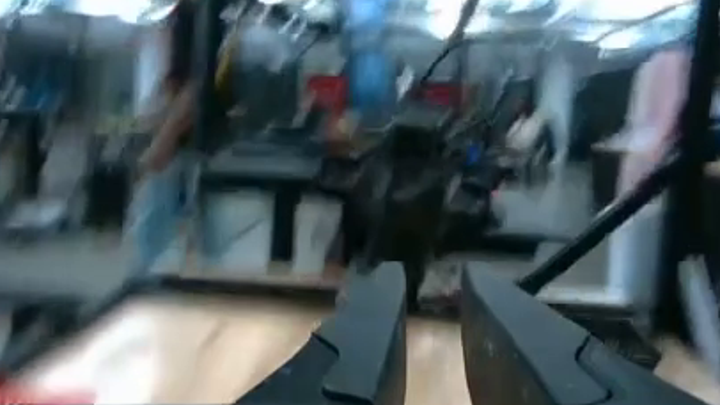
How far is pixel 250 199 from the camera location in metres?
1.137

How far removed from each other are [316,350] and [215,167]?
1111 millimetres

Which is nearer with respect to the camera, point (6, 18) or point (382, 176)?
point (382, 176)

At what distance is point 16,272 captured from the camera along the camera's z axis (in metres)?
3.480

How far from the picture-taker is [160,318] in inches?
28.31

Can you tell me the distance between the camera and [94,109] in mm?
4687

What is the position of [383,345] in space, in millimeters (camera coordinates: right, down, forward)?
(3, 18, 73)

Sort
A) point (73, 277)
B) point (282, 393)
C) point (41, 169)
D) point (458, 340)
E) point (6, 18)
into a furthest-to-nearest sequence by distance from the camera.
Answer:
point (41, 169) → point (6, 18) → point (73, 277) → point (458, 340) → point (282, 393)

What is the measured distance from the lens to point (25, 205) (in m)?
4.574

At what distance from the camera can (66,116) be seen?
4.561 meters

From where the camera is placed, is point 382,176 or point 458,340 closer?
point 382,176

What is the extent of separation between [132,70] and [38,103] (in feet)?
2.432

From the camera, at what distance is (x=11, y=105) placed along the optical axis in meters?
4.468

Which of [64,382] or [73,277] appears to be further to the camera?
[73,277]

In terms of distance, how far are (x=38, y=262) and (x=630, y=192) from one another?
3.867m

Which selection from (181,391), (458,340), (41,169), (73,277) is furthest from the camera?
(41,169)

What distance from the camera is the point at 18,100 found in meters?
4.480

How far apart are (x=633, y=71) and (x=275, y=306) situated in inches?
179.67

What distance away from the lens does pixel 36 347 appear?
0.596 metres

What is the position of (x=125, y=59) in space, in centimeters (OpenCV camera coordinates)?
(-186.7, -113.9, 461.1)

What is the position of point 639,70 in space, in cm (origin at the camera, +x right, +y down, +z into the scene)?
(225.8, -106.8, 451.0)

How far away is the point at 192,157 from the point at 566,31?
161.60 inches

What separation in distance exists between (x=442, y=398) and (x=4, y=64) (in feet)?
16.178
